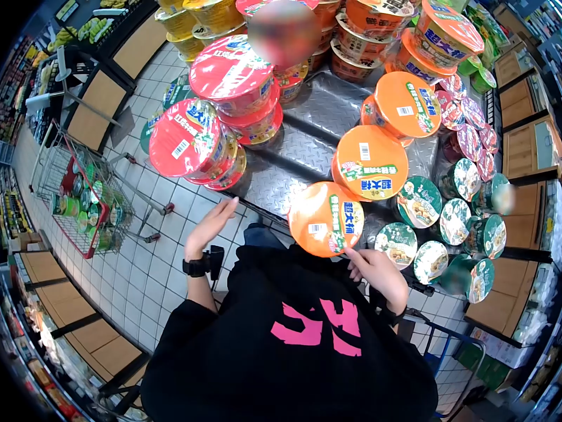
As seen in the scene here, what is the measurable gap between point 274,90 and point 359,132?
19.0 centimetres

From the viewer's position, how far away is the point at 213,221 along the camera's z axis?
0.41 meters

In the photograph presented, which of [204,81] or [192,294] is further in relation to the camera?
[192,294]

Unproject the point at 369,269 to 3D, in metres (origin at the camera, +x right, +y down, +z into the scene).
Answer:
(0.151, 0.101, 0.343)

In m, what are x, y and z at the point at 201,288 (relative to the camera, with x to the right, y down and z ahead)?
(-0.160, 0.152, 0.387)

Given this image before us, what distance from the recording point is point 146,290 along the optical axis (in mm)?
1547

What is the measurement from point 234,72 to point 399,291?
0.44 metres

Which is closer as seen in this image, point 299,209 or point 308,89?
point 299,209

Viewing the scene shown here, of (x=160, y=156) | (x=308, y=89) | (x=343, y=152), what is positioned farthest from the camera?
(x=308, y=89)

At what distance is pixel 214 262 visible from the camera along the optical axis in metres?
0.42

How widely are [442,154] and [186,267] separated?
2.688 feet

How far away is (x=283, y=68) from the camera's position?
415 millimetres

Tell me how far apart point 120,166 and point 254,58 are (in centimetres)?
185.0

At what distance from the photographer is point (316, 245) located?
1.361 ft

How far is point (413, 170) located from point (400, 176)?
9.19 inches

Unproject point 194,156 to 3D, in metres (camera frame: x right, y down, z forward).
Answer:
(-0.147, -0.091, 0.336)

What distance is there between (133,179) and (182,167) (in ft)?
5.57

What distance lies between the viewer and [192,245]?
377 mm

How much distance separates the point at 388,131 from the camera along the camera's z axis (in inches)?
14.78

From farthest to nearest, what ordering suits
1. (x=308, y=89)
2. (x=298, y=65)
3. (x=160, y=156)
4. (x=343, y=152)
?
(x=308, y=89), (x=298, y=65), (x=343, y=152), (x=160, y=156)

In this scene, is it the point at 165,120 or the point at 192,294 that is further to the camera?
the point at 192,294

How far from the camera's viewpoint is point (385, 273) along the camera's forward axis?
0.32 meters

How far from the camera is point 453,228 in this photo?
45.9 centimetres
